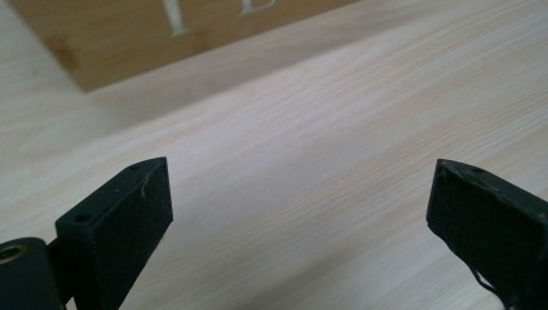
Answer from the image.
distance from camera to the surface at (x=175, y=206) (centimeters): 13.5
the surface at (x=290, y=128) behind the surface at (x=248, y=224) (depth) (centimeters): 2.5
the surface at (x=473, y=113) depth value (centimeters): 17.1
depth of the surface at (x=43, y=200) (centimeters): 13.3
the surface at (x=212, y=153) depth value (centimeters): 14.9
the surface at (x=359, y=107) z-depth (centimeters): 16.8
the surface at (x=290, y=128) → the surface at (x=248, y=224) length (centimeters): 5.8
